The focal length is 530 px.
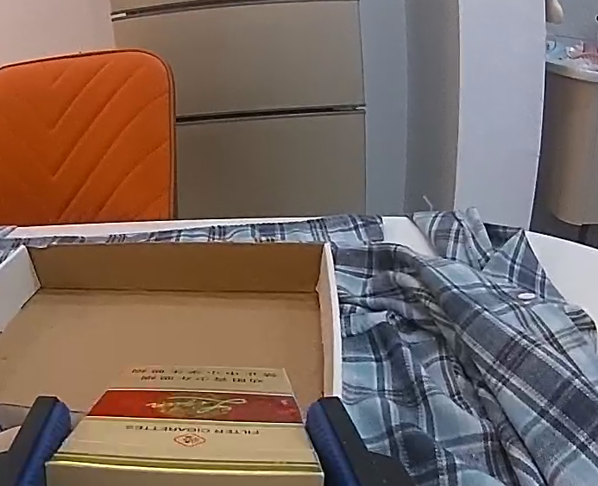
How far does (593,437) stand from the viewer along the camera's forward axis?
0.733 ft

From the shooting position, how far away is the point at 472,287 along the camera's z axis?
34.8 cm

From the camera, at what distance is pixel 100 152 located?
58.5 centimetres

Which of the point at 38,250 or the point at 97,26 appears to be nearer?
the point at 38,250

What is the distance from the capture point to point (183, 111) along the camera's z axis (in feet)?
3.65

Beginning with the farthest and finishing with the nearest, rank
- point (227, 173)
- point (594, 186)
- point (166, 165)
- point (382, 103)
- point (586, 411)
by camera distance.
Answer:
1. point (382, 103)
2. point (594, 186)
3. point (227, 173)
4. point (166, 165)
5. point (586, 411)

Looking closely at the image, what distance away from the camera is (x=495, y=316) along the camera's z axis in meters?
0.31

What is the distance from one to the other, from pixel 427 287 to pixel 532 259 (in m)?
0.14

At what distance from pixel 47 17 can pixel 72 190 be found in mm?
1167

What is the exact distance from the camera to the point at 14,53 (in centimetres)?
147.2

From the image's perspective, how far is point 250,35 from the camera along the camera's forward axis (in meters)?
1.05

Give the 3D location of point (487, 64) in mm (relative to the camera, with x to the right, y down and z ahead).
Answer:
(474, -428, 1184)

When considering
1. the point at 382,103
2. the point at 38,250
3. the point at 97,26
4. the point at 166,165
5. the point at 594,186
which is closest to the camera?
the point at 38,250

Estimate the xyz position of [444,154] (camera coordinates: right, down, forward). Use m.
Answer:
(0.396, -0.236, 1.372)

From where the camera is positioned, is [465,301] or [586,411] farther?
[465,301]

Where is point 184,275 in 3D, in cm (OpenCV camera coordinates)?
(-8.7, 2.5, 39.7)

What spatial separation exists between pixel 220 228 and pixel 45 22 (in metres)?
1.35

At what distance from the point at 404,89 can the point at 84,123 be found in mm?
1283

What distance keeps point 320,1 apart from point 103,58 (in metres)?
0.61

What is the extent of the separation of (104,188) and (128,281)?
23.3 cm

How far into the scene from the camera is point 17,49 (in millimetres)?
1465

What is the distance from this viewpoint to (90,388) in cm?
29.7

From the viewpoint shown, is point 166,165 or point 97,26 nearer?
point 166,165
